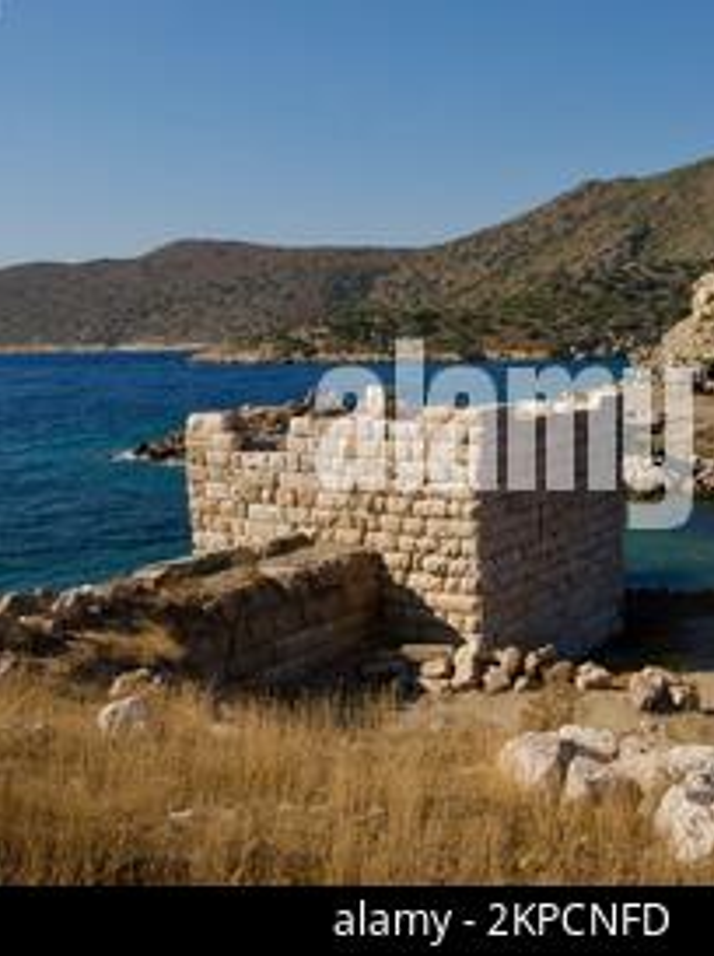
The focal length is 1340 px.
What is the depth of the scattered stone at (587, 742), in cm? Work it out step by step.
Opposite edges: (556, 734), (619, 747)
True size ≈ 33.3 cm
Apparent size = sqrt((619 - 556)^2 + (747 - 734)^2) = 64 px
Distance from the camera = focal length * true size / apparent size = 1340 * 33.3 / 64 = 697.2 cm
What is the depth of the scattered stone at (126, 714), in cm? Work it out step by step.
Opposite edges: (95, 718), (150, 710)
True size ≈ 27.2 cm
Apparent size = sqrt((150 - 95)^2 + (718 - 710)^2) = 56 px
Distance from the camera = focal length * true size / apparent size = 1340 * 27.2 / 56 = 650.9 cm
